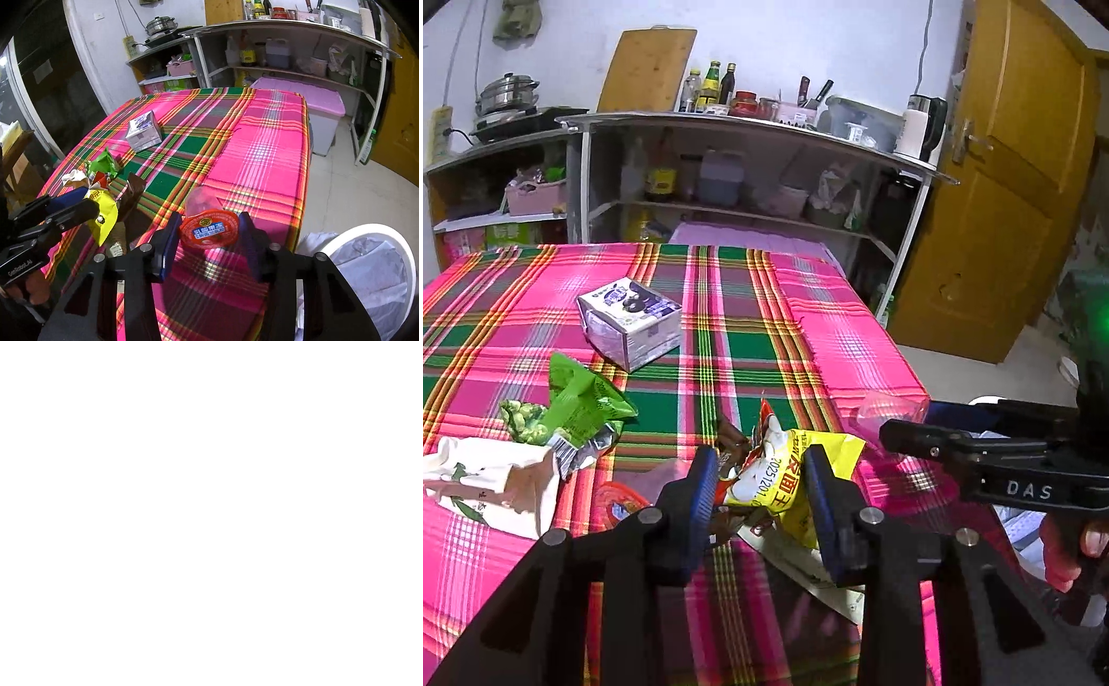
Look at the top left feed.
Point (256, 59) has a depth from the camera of 87.0 centimeters.
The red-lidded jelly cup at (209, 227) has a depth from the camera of 11.0 centimeters.
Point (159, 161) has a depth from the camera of 22.2 centimeters.
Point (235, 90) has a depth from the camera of 32.8 centimeters.
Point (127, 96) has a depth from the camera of 118.4 centimeters.
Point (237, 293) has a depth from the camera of 9.8 centimeters.
